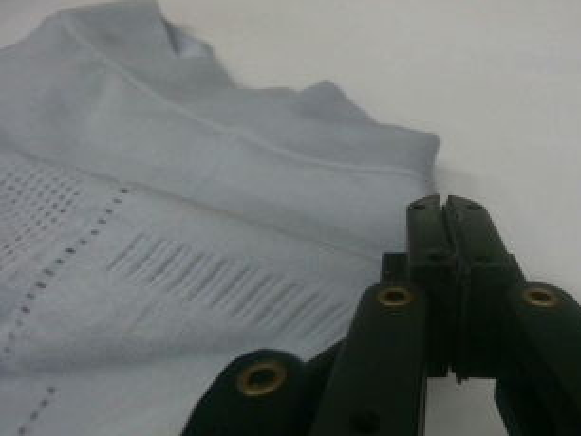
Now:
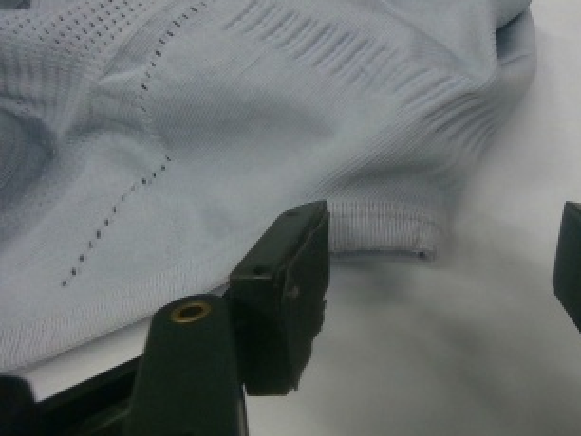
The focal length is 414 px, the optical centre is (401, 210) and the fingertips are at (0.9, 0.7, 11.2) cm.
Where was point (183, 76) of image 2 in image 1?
[59, 338]
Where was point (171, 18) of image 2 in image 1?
[43, 266]
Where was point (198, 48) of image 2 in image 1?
[75, 300]
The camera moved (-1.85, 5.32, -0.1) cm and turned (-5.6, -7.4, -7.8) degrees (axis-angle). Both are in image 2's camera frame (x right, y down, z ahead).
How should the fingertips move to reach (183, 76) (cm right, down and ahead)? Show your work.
Same point in image 1: (59, 338)
Lens distortion: small
Without the rotation = (59, 338) rotated by (5.6, 7.4, 7.8) degrees = (136, 247)
Shift in y = 247 - 76 = 171 px
Pixels from centre = 247 - 210 = 37 px
Depth = (focal length × move down - pixels from centre × move ahead) / shift = (414 × 5.32 - 37 × (-0.1)) / 171 = (2202.48 - (-3.7)) / 171 = 2206.18 / 171 = 12.9 cm
Right of the camera = (x - centre x) × depth / focal length = (183 - 401) × 12.9 / 414 = -6.8 cm
Down from the camera = (y - centre y) × depth / focal length = (76 - 210) × 12.9 / 414 = -4.2 cm
Offset = (right, down, depth) - fingertips = (-6.8, -4.2, 12.9) - (0.9, 0.7, 11.2) = (-7.7, -4.9, 1.7) cm
Between the fingers? no
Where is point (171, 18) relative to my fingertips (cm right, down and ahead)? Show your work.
Same point in image 1: (43, 266)
Lens distortion: small
Without the rotation = (43, 266) rotated by (5.6, 7.4, 7.8) degrees = (127, 181)
Shift in y = 181 - 18 = 163 px
Pixels from centre = 181 - 210 = -29 px
Depth = (focal length × move down - pixels from centre × move ahead) / shift = (414 × 5.32 - (-29) × (-0.1)) / 163 = (2202.48 - 2.9) / 163 = 2199.58 / 163 = 13.5 cm
Right of the camera = (x - centre x) × depth / focal length = (171 - 401) × 13.5 / 414 = -7.5 cm
Down from the camera = (y - centre y) × depth / focal length = (18 - 210) × 13.5 / 414 = -6.3 cm
Offset = (right, down, depth) - fingertips = (-7.5, -6.3, 13.5) - (0.9, 0.7, 11.2) = (-8.4, -7.0, 2.3) cm
Between the fingers? no
